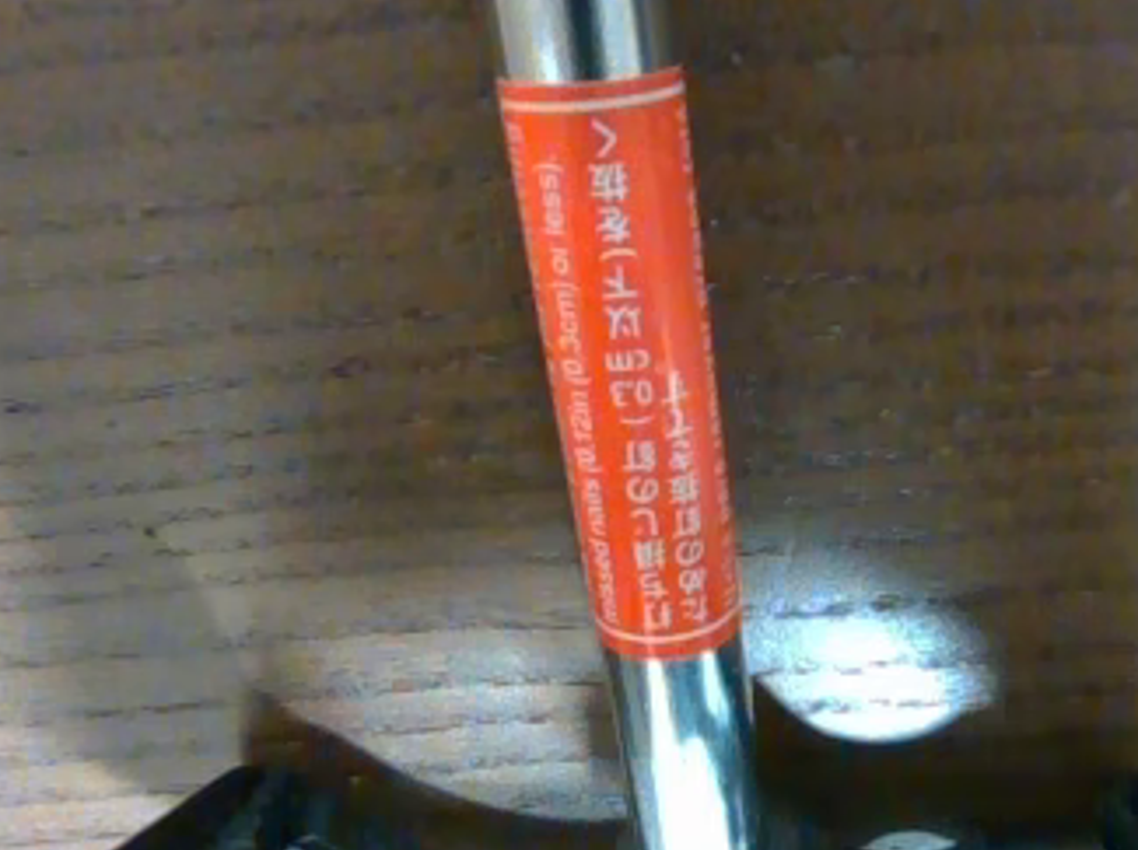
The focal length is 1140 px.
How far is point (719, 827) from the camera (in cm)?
8.3
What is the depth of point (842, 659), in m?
0.088
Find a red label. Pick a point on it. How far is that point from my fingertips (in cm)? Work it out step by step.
Where the fingertips would meet: pixel (697, 841), depth ≈ 9.5 cm
Red label: pixel (597, 134), depth ≈ 6.4 cm
Ahead = object depth − fingertip depth = 6.4 − 9.5 = -3.1 cm
Right of the fingertips ≈ -0.5 cm
Down from the fingertips ≈ -5.1 cm
Distance = √(ahead² + right² + down²) = √((-3.1)² + (-0.5)² + (-5.1)²) = 6.0 cm
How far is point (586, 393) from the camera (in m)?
0.070
